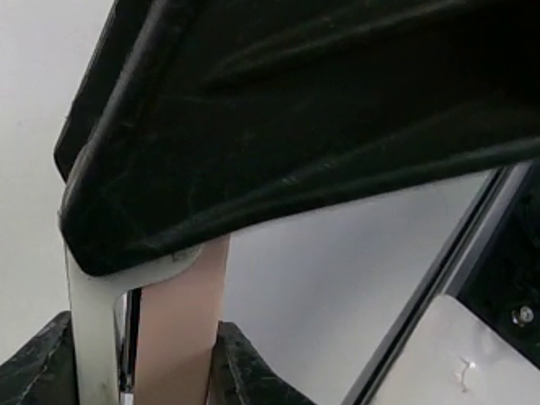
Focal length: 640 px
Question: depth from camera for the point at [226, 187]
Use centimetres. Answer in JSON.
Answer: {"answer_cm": 10.1}

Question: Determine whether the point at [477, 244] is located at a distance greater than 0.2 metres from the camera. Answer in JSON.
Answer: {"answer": true}

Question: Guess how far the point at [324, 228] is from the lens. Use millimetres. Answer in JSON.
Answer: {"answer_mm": 405}

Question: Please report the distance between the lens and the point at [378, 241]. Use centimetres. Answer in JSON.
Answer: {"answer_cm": 41.7}

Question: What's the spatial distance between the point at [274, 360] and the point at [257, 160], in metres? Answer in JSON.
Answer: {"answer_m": 0.260}

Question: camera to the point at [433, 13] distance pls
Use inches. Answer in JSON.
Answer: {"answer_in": 3.6}

